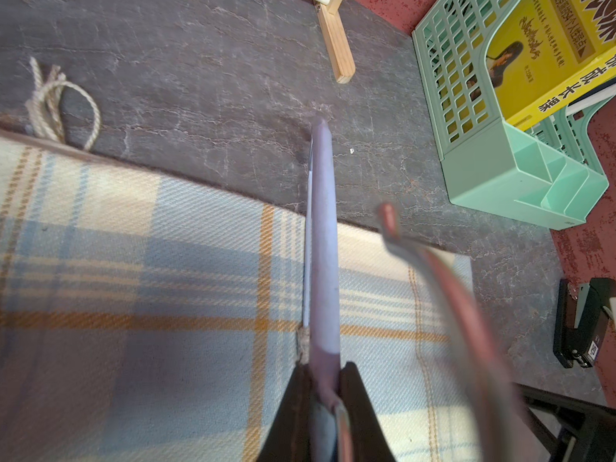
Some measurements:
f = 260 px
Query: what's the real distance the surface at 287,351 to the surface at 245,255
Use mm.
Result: 70
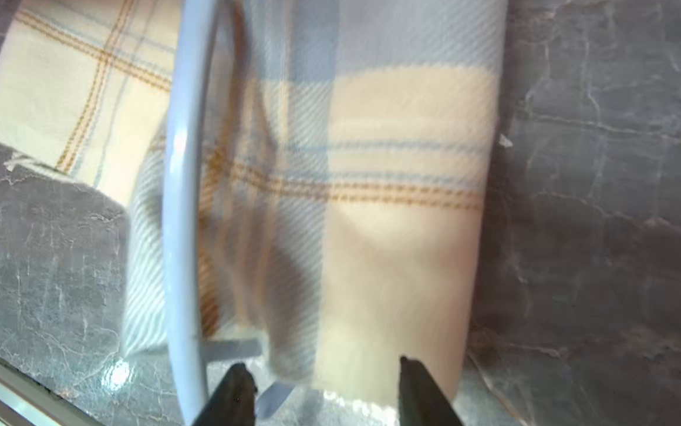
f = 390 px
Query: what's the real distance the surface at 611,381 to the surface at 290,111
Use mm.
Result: 154
